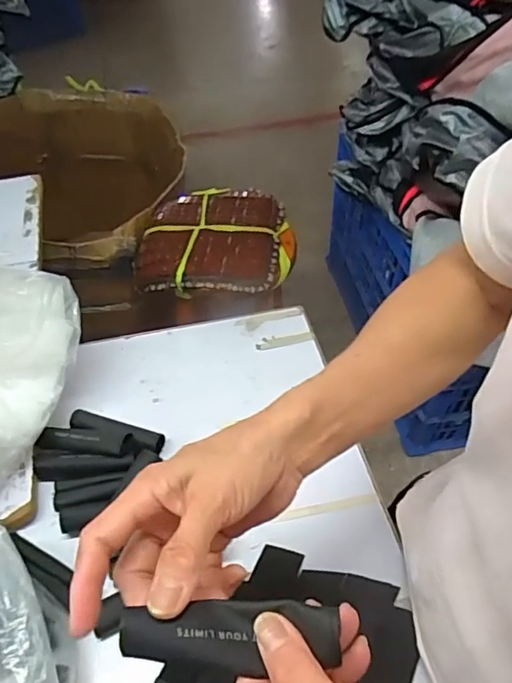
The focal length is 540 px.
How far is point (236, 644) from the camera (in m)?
0.246
